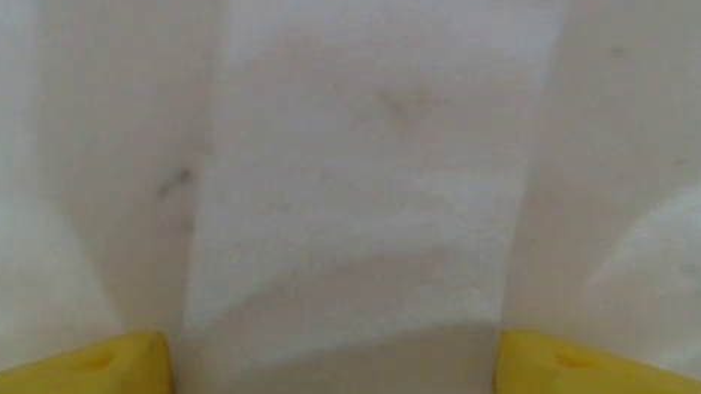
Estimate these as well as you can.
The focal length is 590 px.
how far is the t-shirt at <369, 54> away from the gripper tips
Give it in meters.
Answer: 0.049
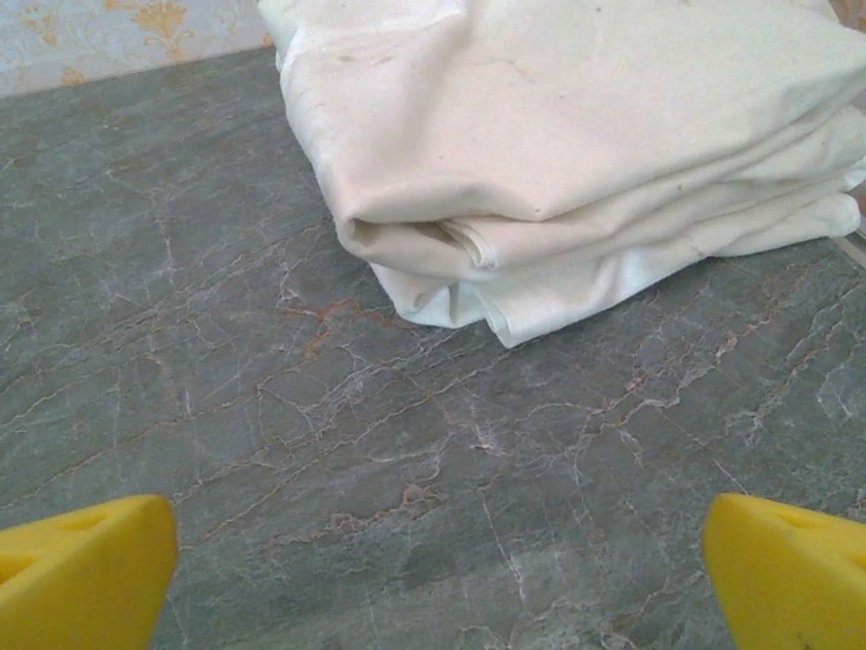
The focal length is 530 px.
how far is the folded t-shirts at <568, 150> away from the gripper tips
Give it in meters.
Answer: 0.141
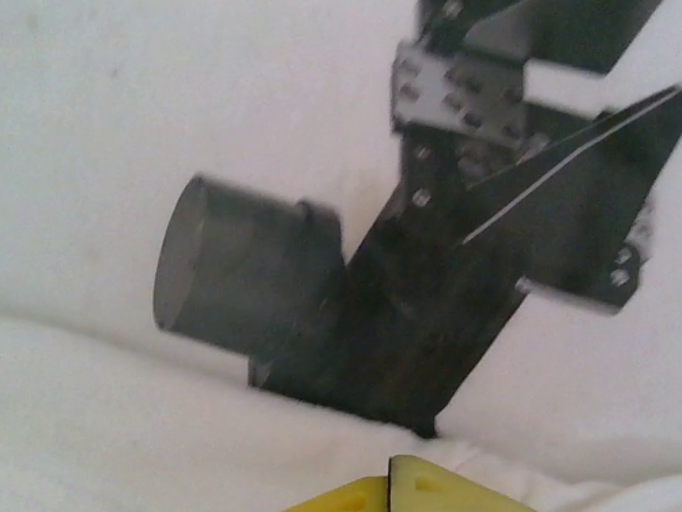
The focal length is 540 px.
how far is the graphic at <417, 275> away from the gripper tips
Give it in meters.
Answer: 0.046
